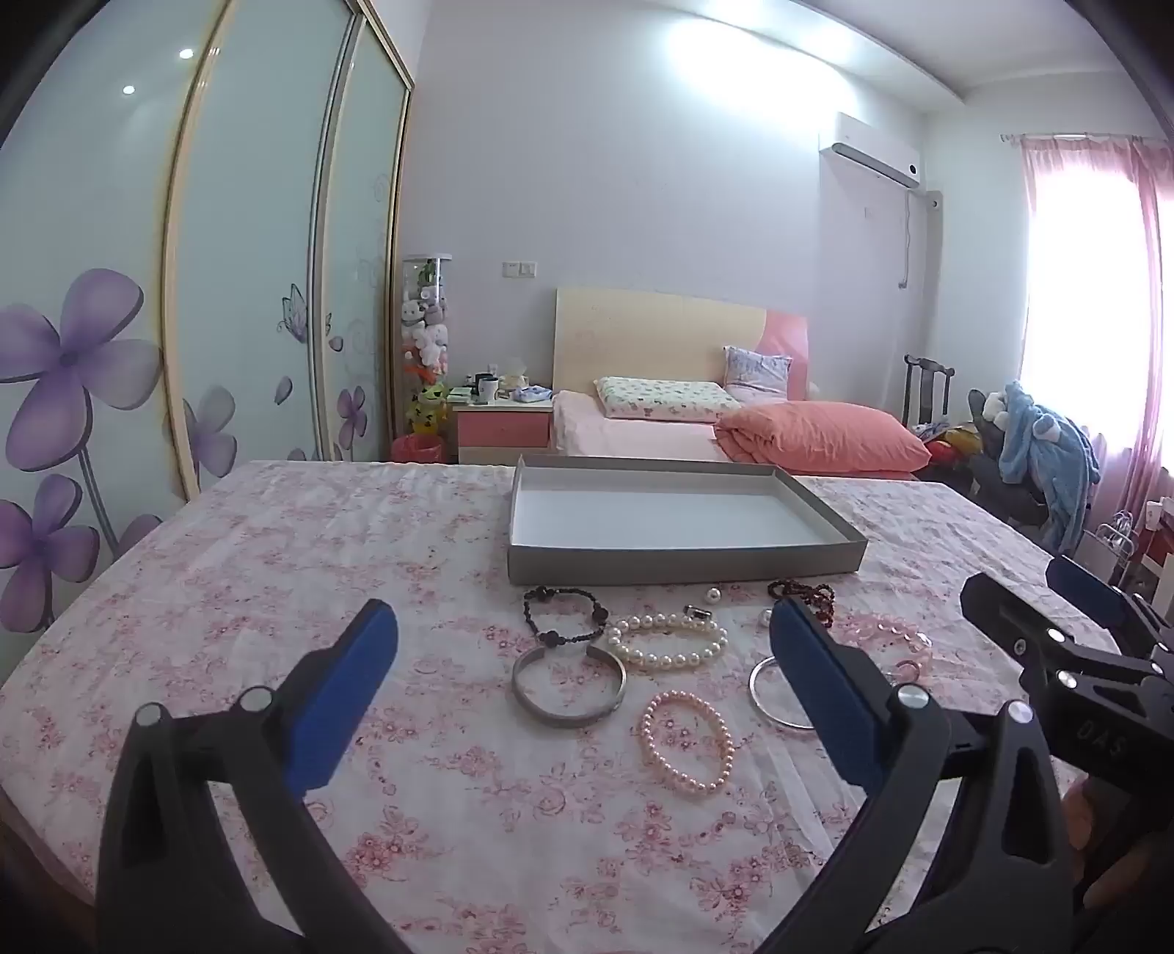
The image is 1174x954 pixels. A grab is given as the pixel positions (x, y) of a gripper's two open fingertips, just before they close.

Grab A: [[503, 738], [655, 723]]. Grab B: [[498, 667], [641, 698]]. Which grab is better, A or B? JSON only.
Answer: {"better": "B", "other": "slips"}

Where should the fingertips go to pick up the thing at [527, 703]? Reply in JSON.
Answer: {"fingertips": [[495, 679], [643, 690]]}

